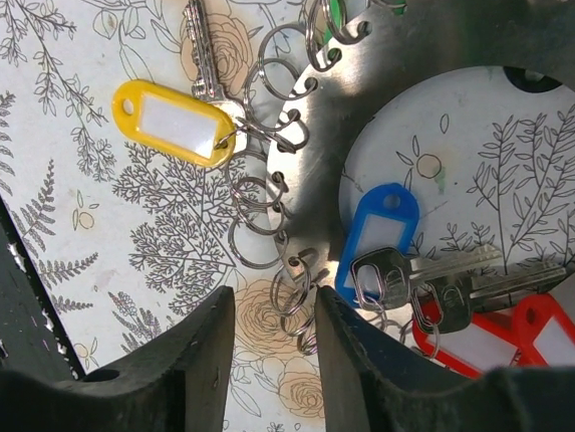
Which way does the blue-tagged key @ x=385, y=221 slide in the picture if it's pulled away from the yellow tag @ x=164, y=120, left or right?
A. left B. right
B.

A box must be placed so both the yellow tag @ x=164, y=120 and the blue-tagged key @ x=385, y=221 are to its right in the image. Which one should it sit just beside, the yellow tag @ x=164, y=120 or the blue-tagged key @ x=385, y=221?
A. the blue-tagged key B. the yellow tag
B.

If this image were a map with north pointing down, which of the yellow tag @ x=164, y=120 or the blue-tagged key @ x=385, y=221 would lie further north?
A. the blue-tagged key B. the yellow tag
A.

